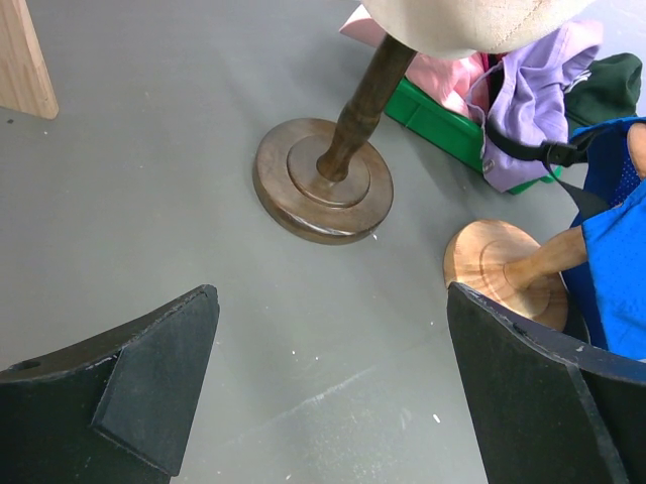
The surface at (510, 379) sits 9.6 centimeters from the camera.
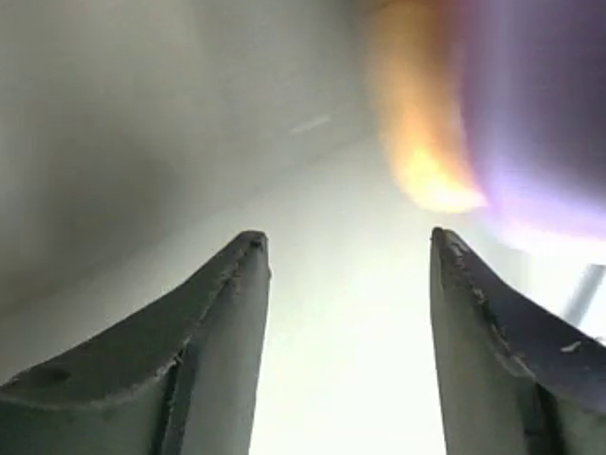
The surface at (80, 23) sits 12.6 centimeters from the camera.
